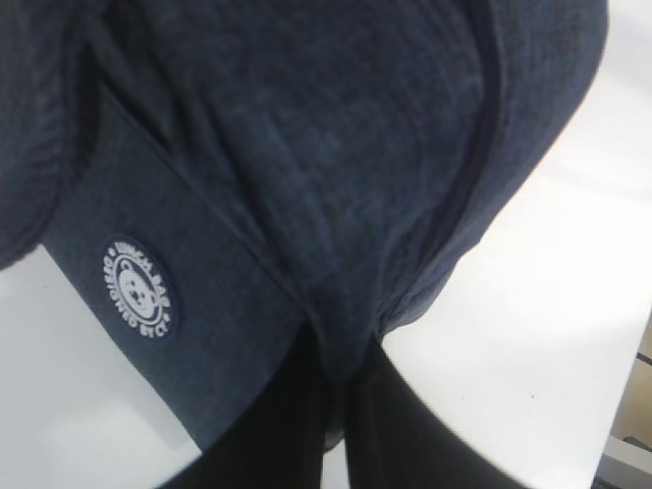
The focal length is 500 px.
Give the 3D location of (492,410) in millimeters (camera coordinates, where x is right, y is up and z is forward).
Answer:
(98, -108, 298)

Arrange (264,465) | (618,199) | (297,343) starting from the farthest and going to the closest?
1. (618,199)
2. (297,343)
3. (264,465)

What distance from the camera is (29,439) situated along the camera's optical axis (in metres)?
0.250

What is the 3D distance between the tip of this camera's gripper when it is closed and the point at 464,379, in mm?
207

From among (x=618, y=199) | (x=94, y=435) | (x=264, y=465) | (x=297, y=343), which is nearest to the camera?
(x=264, y=465)

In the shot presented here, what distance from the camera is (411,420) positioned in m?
0.078

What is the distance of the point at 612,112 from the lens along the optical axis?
0.393 meters

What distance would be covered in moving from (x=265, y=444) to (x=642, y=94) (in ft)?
1.457

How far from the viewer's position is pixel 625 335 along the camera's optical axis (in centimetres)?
32.6

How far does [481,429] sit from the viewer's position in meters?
0.293

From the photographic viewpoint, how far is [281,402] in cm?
8.3

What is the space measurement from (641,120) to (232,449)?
0.431 meters

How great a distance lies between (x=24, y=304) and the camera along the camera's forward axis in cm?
27.6

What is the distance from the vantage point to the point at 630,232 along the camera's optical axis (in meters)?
0.356

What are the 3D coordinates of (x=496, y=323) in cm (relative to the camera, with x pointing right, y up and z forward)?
(10.8, -6.0, 31.7)

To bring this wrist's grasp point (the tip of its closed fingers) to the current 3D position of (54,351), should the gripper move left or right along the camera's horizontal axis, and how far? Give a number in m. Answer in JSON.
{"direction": "left", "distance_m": 0.146}

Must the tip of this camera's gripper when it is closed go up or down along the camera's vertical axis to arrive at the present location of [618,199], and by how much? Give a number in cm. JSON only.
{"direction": "up", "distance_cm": 5.3}

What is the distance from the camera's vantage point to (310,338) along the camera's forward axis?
106mm

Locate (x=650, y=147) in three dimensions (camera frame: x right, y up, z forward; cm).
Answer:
(24.8, 6.2, 38.7)

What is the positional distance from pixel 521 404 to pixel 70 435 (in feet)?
0.818

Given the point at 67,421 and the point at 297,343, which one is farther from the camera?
the point at 67,421

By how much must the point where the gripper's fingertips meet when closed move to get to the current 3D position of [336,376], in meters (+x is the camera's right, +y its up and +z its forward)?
(0.000, 0.001, -0.018)

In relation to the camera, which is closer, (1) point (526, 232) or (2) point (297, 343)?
(2) point (297, 343)

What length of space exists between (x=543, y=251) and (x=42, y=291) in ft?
1.020

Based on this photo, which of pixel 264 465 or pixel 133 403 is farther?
pixel 133 403

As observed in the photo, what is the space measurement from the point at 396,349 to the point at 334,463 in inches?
2.81

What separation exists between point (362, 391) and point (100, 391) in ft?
0.738
